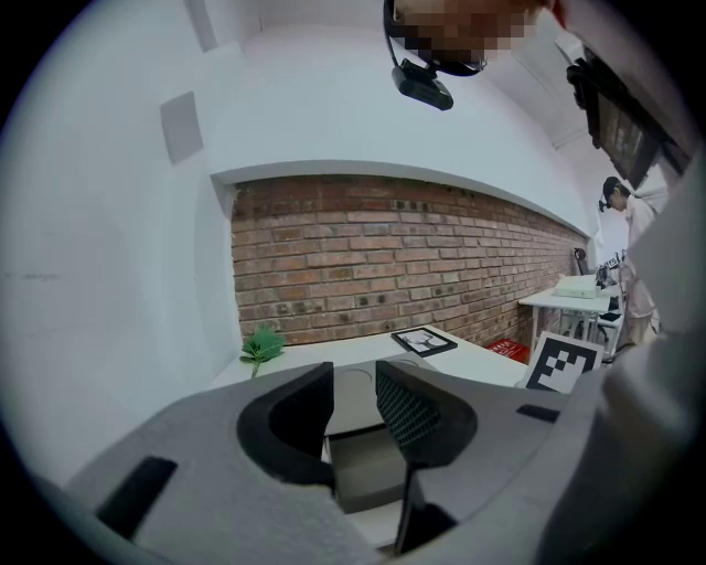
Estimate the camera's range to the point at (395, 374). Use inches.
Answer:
approx. 3.1 in
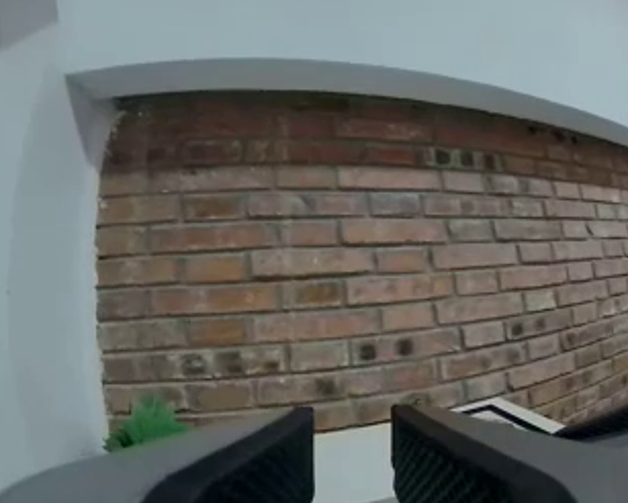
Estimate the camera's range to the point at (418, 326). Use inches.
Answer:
approx. 23.2 in
